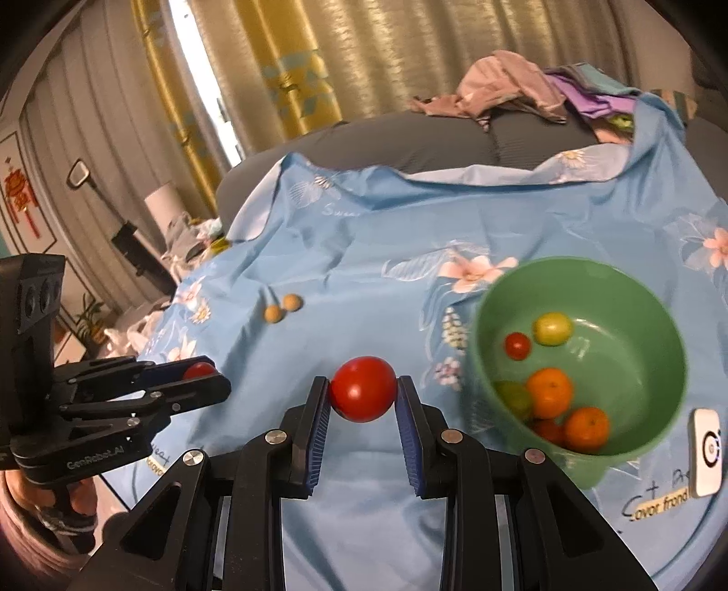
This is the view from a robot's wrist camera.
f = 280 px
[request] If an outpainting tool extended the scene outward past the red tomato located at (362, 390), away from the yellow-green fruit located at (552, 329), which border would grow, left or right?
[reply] left
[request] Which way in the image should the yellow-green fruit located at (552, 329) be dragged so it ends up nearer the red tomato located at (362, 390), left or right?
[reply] left
